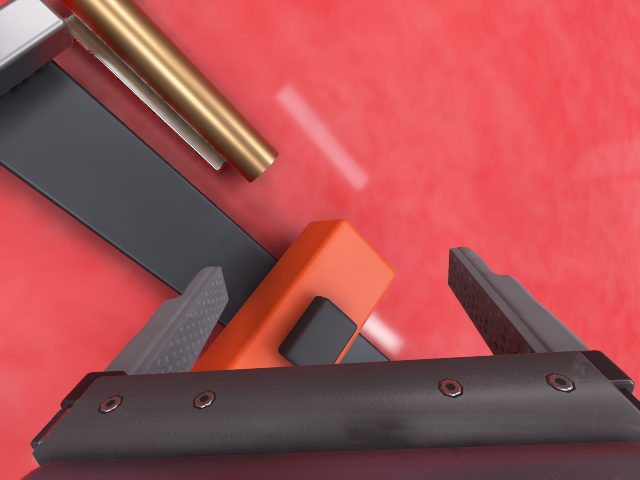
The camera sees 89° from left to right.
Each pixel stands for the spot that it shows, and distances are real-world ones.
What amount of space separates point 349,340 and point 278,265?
0.072 meters

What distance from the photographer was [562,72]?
1.511ft

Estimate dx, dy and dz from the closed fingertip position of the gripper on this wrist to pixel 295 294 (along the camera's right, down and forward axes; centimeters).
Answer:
(-2.1, 1.4, 2.8)

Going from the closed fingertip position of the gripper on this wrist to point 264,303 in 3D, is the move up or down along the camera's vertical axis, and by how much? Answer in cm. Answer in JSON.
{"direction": "down", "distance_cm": 2.1}

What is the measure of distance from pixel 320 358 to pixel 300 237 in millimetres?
89

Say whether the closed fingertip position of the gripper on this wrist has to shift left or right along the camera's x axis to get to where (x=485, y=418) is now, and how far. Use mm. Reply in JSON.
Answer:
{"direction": "right", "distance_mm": 22}

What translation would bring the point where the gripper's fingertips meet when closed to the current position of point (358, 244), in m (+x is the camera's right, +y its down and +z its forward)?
(0.018, -0.015, 0.048)

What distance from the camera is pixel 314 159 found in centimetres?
27.9

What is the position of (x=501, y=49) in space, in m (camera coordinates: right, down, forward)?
(0.220, -0.231, 0.396)

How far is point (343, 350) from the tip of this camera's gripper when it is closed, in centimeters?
6.9

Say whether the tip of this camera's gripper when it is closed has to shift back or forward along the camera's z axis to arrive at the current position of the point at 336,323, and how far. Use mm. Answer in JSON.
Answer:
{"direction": "forward", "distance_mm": 23}

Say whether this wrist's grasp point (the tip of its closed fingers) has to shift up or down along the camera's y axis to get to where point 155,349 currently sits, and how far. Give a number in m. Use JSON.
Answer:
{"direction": "down", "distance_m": 0.018}

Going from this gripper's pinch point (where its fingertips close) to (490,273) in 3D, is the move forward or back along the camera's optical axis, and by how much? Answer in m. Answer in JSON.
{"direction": "back", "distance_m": 0.035}

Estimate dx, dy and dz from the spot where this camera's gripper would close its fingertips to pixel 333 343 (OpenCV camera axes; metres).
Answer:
(0.001, 0.041, 0.023)

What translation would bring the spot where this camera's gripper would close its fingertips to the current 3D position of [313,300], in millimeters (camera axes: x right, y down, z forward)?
(-11, 18, 29)

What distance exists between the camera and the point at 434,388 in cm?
6.5

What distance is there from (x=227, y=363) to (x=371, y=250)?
0.110 meters

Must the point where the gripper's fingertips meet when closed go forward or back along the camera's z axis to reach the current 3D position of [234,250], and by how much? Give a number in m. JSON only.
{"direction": "forward", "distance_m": 0.063}

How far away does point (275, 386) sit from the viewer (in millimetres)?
70

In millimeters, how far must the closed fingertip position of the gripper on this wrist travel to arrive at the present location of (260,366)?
68
